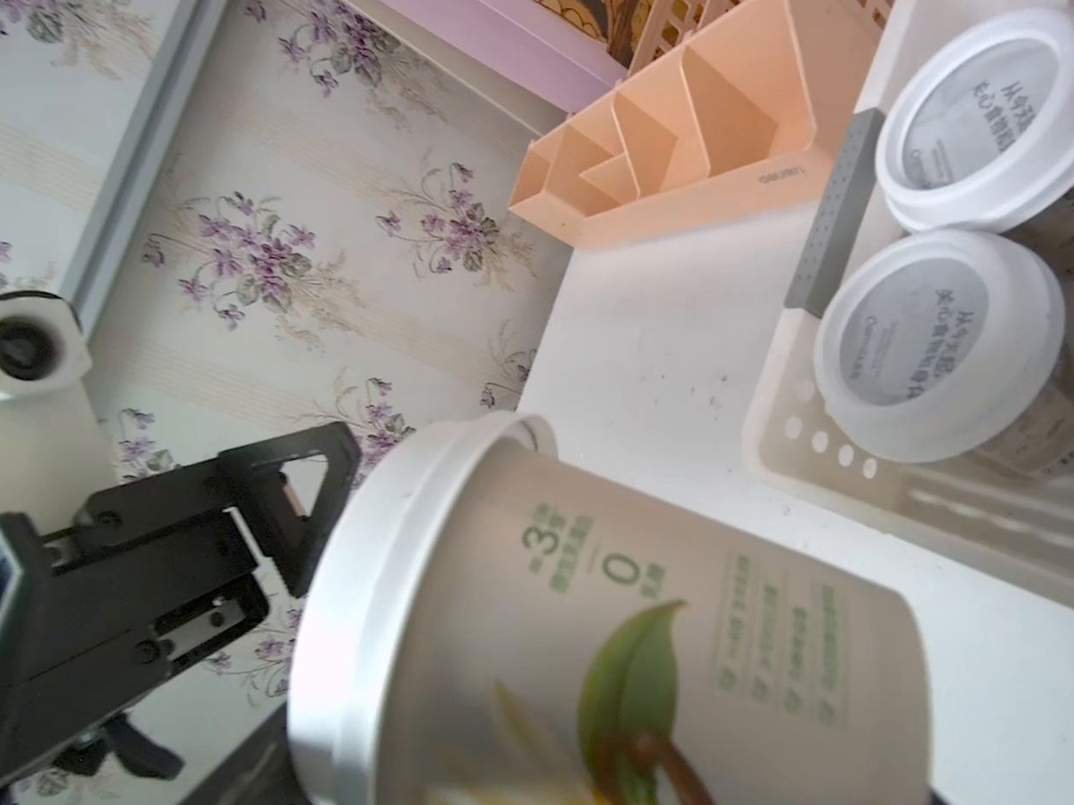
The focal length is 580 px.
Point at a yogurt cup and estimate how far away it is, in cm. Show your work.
Pixel: (596, 691)
Edges: (301, 639), (926, 696)
Size in the image = sqrt((926 - 301)^2 + (696 - 639)^2) = 628 px
Real size: about 7.8 cm
Distance = focal length * real size / size in the image = 580 * 7.8 / 628 = 7.2 cm
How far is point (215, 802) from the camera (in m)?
0.070
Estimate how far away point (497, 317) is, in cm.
65.6
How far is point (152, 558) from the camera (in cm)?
20.2
